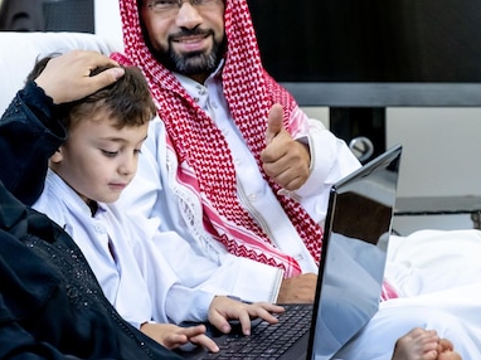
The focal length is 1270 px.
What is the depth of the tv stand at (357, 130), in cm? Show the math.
Edges: (329, 129), (385, 129)
Actual size ≈ 18.8 cm
Size in pixels = 385 − 329 = 56 px
Depth = focal length × actual size ÷ size in pixels = 1270 × 18.8 ÷ 56 = 426.4 cm
